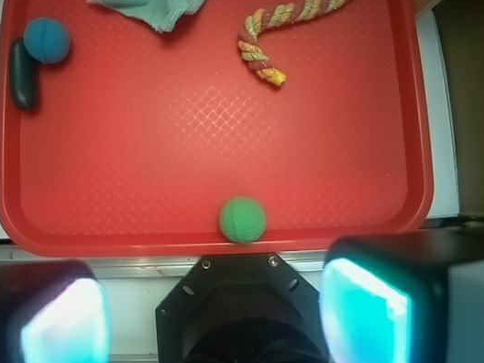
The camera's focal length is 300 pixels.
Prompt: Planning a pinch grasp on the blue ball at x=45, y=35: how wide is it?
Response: 3.8 centimetres

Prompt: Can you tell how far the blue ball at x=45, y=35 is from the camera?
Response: 25.3 centimetres

